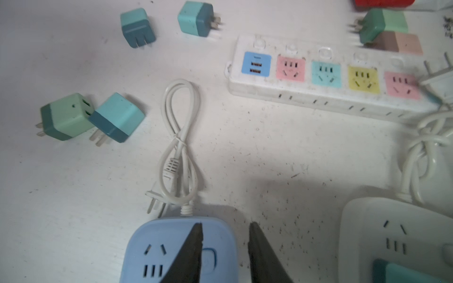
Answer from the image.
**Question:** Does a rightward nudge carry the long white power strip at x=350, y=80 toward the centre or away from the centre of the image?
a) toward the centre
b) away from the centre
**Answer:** b) away from the centre

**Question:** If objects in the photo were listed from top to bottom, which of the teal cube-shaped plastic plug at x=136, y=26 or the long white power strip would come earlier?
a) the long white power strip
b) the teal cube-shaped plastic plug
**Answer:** b) the teal cube-shaped plastic plug

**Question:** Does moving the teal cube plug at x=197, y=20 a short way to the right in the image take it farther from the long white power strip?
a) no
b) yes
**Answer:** a) no

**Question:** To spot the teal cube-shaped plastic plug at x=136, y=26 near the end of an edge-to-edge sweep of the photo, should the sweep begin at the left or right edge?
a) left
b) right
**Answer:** b) right

